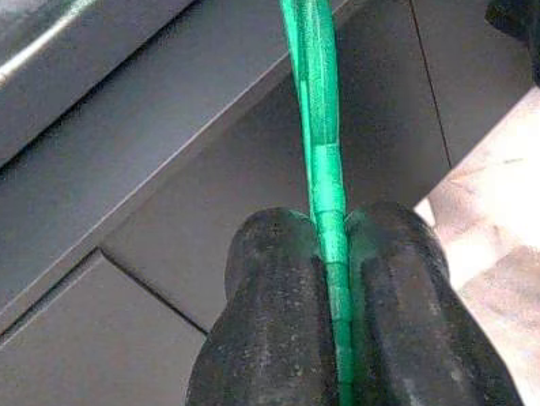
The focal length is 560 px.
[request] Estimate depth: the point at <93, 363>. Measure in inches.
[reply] 20.0
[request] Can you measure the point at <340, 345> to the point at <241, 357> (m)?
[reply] 0.021
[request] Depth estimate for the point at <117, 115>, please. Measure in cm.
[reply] 51.8
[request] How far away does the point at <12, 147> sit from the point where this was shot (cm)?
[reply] 53.6
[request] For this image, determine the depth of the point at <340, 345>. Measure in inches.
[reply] 3.0
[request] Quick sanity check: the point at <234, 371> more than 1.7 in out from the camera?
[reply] Yes.
